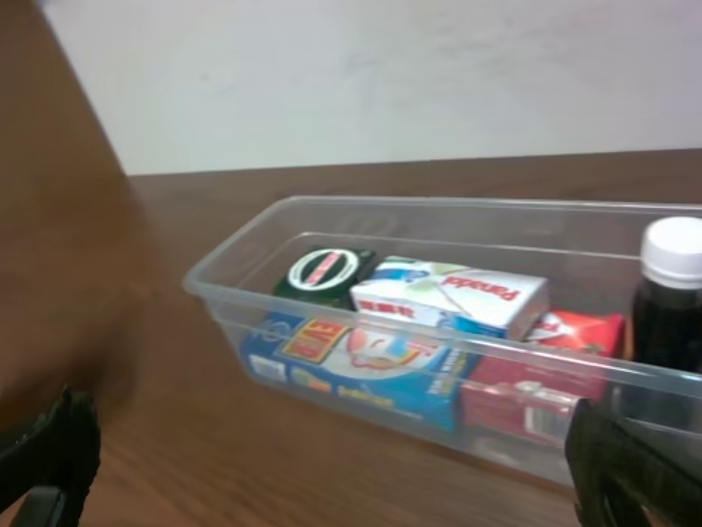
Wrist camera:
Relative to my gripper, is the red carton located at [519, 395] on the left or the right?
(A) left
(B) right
(B) right
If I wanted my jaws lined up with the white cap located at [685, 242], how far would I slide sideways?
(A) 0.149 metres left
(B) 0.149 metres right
(B) 0.149 metres right
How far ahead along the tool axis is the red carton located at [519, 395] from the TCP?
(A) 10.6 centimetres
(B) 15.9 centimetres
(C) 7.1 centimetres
(A) 10.6 centimetres
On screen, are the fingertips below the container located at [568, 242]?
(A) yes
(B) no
(A) yes
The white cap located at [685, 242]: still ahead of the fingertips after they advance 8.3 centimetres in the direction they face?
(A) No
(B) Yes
(B) Yes
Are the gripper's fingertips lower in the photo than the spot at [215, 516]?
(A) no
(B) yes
(A) no
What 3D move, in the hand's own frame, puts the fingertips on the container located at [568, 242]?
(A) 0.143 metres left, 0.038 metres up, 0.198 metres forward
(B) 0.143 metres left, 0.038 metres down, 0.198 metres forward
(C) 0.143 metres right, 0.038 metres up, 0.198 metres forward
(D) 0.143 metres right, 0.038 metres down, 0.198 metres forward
(D) 0.143 metres right, 0.038 metres down, 0.198 metres forward
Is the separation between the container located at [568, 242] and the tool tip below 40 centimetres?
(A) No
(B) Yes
(B) Yes
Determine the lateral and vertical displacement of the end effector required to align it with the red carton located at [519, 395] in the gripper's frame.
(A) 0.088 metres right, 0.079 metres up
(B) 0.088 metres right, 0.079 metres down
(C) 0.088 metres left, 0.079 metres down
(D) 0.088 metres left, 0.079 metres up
(B) 0.088 metres right, 0.079 metres down
